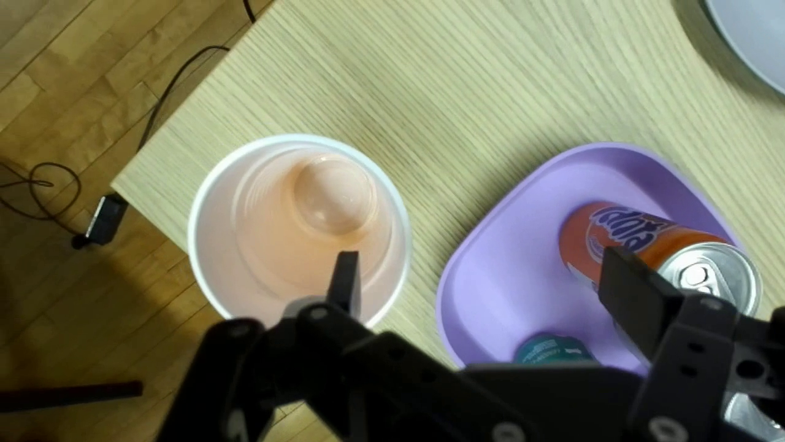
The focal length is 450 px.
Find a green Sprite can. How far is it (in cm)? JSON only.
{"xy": [549, 348], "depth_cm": 31.3}
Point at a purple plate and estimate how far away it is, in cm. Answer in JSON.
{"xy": [511, 296], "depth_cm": 31.6}
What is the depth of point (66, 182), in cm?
103.1
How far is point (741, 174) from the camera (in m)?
0.30
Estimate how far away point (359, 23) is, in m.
0.28
